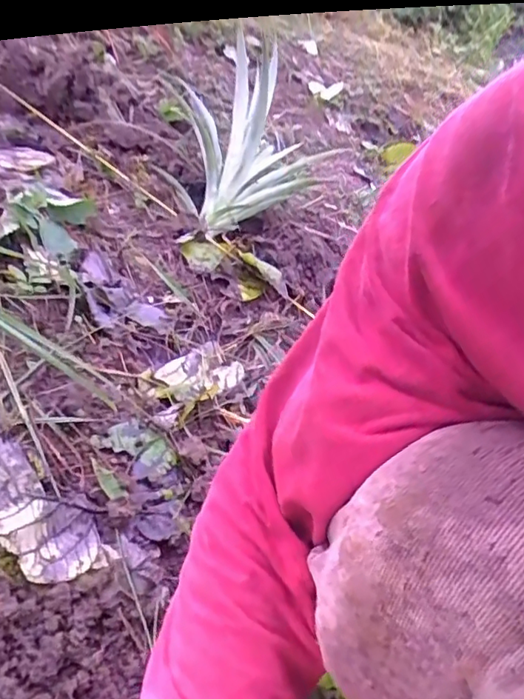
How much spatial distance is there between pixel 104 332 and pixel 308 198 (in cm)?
72.5

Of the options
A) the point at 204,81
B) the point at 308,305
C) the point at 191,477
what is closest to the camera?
the point at 191,477

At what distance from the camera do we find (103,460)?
584 millimetres

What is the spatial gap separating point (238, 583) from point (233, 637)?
2.7 centimetres

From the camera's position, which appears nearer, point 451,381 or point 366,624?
point 366,624

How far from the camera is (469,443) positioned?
236 mm

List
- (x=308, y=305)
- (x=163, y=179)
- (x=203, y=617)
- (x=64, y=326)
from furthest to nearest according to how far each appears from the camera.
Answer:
(x=163, y=179), (x=308, y=305), (x=64, y=326), (x=203, y=617)

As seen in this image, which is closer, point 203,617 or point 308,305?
point 203,617

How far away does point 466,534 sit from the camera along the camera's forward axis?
20.6 cm

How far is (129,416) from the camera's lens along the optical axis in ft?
2.079

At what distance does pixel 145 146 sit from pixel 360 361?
38.02 inches

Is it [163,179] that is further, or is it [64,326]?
[163,179]

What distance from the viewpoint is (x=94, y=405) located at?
624mm

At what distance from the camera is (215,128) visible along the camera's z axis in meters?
1.291

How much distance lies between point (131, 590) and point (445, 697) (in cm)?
35.5

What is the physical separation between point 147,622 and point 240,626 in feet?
0.691

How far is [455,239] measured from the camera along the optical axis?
0.779 feet

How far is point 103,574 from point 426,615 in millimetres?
353

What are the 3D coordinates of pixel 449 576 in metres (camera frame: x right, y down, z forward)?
(0.068, 0.083, 0.203)

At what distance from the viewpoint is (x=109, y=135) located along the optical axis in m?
1.051

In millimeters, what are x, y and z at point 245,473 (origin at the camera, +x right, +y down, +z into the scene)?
(-10, 77, 347)

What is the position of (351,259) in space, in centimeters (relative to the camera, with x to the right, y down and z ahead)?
(4.9, -4.9, 30.2)

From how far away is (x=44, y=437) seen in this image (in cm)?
56.8
